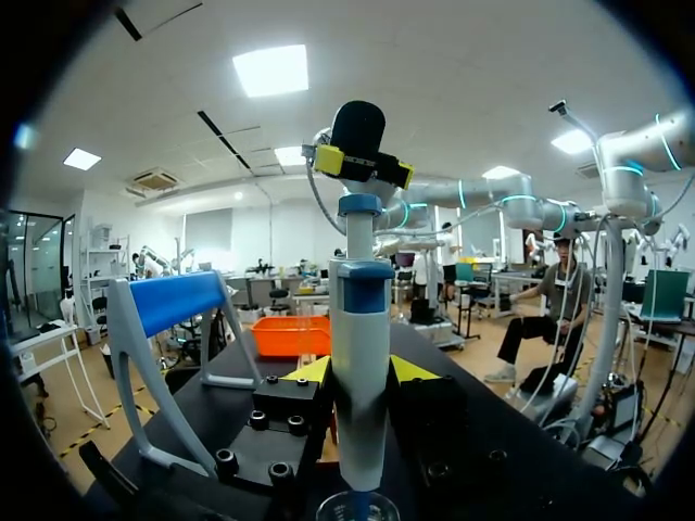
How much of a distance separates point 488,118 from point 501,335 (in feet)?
9.002

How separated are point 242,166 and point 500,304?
16.333 feet

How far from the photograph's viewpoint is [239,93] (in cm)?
143.7

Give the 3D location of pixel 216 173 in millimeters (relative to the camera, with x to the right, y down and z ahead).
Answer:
(-2439, -1702, 3154)

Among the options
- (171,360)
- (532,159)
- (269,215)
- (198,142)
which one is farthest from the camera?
(269,215)

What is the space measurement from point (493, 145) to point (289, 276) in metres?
4.238

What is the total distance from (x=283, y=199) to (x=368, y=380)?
18.668 ft

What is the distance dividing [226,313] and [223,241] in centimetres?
588.8

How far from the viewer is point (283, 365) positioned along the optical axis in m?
0.576

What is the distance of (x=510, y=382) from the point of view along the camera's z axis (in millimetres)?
1453

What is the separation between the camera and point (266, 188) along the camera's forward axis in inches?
161.78

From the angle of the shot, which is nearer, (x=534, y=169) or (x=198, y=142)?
(x=198, y=142)

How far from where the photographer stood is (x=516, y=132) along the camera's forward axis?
205.5cm

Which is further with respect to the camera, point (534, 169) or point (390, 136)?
point (534, 169)

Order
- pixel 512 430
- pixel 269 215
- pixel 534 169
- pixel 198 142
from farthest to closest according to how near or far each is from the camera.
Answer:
pixel 269 215, pixel 534 169, pixel 198 142, pixel 512 430

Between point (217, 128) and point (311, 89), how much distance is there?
1214 millimetres

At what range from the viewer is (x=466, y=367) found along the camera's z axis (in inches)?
75.31

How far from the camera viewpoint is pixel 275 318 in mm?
756

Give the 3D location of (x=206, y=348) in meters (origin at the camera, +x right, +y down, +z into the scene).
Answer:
(-0.348, 0.177, 0.425)

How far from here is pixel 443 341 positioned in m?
2.351

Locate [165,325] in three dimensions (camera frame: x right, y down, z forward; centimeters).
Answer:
(-24.9, 6.9, 21.4)

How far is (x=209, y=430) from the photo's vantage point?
0.266 metres
